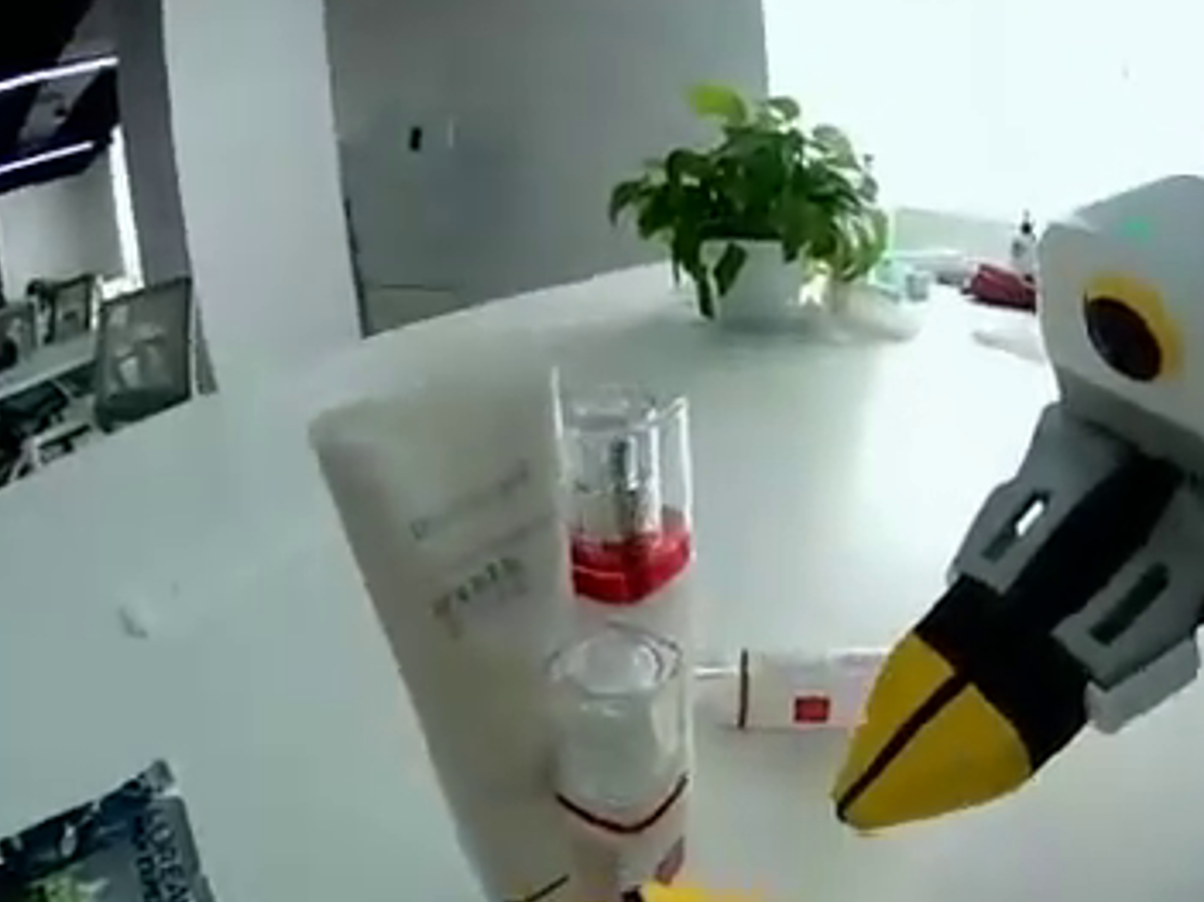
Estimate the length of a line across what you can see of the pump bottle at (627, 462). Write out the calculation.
Physical span ~ 5.6 cm
Edges: (624, 387), (633, 603)
Apparent span = sqrt((633 - 624)**2 + (603 - 387)**2) = 216 px
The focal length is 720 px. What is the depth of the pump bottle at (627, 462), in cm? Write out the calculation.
Distance = focal length * physical span / apparent span = 720 * 5.6 / 216 = 18.7 cm
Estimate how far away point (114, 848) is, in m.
0.245
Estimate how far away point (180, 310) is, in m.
1.711
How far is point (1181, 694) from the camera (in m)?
0.282
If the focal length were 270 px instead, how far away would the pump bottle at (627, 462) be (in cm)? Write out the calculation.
Distance = focal length * physical span / apparent span = 270 * 5.6 / 216 = 7.0 cm
